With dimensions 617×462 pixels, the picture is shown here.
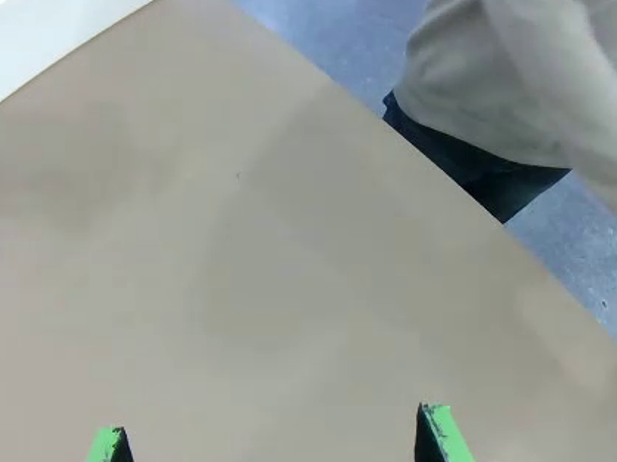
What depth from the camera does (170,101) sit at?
614 mm

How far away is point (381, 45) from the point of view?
6.630 feet

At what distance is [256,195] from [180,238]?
0.302ft

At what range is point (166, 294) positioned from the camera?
0.512m

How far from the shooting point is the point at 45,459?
429 mm

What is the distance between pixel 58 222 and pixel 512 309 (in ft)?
1.623

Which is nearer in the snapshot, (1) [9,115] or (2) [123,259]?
(2) [123,259]

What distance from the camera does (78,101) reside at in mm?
604

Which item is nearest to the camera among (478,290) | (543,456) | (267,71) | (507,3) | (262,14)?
(507,3)

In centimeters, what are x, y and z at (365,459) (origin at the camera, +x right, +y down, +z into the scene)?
(5.4, 21.0, 46.3)

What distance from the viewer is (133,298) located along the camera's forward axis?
19.95 inches

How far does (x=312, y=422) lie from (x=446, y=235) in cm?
24.6

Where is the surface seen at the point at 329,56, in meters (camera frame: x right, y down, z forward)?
(0.086, -0.659, 1.967)

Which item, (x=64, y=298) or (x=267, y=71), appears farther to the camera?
(x=267, y=71)

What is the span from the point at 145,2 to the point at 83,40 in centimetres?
10.5

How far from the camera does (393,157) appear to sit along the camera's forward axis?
24.00 inches

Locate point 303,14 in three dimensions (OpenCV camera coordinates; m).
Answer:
(-0.013, -0.884, 2.074)

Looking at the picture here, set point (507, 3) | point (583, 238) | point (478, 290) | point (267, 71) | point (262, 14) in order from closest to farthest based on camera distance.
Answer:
point (507, 3), point (478, 290), point (267, 71), point (583, 238), point (262, 14)

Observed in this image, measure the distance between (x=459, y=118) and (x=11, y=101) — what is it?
0.590 meters

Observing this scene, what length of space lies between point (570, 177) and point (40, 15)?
68.44 inches

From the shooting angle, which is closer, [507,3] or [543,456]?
[507,3]

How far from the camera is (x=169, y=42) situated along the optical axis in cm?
65.7

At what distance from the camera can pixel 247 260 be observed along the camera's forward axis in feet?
1.760
